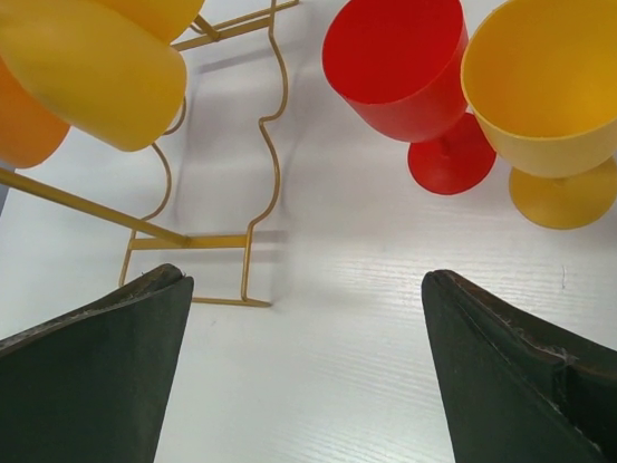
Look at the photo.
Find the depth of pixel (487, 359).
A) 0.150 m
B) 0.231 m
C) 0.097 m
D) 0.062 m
C
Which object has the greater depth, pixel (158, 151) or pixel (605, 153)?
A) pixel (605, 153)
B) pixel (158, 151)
B
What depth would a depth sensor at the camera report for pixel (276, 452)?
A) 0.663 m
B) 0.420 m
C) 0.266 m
B
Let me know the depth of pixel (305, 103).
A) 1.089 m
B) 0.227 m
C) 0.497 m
C
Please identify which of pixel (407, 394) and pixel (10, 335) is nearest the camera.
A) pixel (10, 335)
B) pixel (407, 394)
B
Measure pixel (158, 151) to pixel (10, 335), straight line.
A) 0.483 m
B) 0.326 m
B
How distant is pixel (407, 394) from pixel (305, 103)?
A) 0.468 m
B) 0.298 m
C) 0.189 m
B
